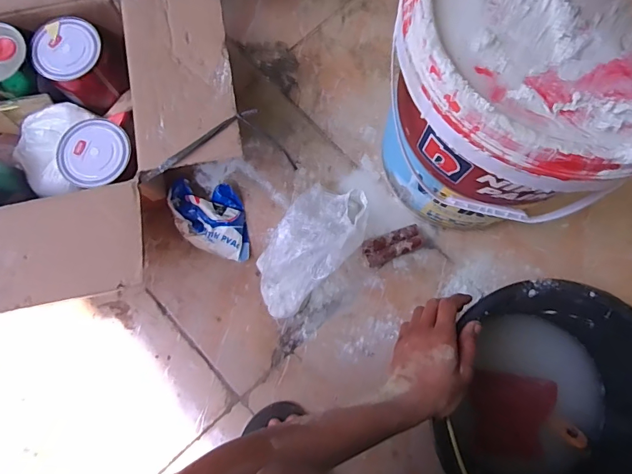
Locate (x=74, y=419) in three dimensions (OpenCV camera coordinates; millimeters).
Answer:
(-387, 292, 674)

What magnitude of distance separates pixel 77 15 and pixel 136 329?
495 mm

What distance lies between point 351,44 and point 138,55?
0.374 m

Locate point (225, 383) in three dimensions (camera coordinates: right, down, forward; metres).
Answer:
(-0.144, 0.234, 0.673)

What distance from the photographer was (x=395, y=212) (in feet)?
2.292

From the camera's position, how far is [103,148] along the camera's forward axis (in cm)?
60.8

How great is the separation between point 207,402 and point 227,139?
411 mm

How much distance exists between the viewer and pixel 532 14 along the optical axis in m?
0.392

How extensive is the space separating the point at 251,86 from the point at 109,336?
1.617 ft

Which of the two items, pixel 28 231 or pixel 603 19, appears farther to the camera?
pixel 28 231

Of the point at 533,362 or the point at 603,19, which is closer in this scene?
the point at 603,19

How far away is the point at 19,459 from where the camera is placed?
2.164 feet

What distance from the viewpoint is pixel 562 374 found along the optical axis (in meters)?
0.591

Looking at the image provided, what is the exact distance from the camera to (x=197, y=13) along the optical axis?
61.0 centimetres

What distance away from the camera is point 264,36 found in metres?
0.780

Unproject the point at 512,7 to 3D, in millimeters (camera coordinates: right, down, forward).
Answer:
(184, -214, 393)

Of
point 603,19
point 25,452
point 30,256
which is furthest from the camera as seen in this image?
point 25,452

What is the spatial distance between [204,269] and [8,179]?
311 mm

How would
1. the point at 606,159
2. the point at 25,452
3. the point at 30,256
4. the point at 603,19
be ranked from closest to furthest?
the point at 606,159
the point at 603,19
the point at 30,256
the point at 25,452

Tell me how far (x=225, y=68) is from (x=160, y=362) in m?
0.466

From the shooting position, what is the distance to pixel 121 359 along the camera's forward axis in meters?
0.682

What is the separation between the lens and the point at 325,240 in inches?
24.41
